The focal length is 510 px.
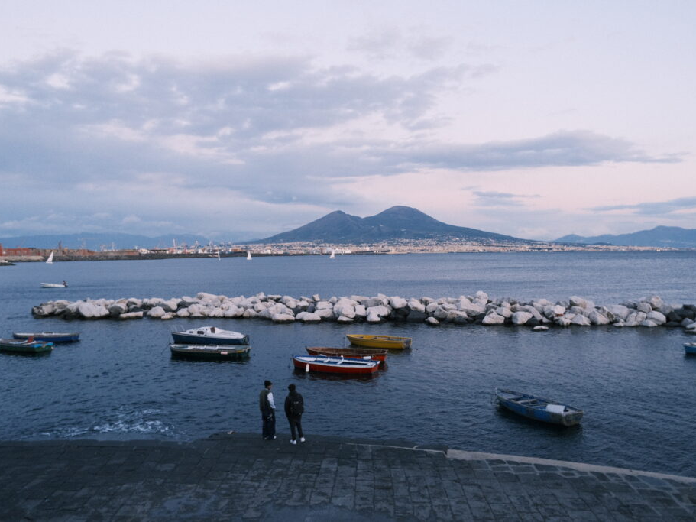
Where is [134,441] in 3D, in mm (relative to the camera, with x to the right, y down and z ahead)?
(-5914, 5018, 14405)

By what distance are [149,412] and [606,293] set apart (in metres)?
67.6

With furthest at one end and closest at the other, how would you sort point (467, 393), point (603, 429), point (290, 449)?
point (467, 393)
point (603, 429)
point (290, 449)

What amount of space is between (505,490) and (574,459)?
22.5 ft

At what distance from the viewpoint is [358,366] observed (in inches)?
1098

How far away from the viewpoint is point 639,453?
55.1 feet

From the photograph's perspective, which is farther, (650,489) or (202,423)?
(202,423)

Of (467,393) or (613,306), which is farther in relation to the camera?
(613,306)

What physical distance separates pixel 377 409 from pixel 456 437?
443 centimetres

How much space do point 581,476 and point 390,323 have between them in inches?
1336

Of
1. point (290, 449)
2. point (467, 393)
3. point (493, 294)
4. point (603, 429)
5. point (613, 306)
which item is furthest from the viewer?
point (493, 294)

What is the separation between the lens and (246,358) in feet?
107

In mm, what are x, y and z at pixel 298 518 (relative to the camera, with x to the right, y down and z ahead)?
(-962, 5018, 9999)

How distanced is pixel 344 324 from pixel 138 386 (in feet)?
71.0

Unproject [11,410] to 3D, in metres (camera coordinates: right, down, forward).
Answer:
(-14.86, 6.59, 23.05)

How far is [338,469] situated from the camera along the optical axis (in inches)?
487

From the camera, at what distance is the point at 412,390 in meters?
25.1

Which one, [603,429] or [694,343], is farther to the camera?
[694,343]

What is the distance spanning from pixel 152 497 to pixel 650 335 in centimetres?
3778

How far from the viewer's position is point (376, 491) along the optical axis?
1116 cm

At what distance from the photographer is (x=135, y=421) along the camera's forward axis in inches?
807

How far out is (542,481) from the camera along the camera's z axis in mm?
11574

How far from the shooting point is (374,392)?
24.8m
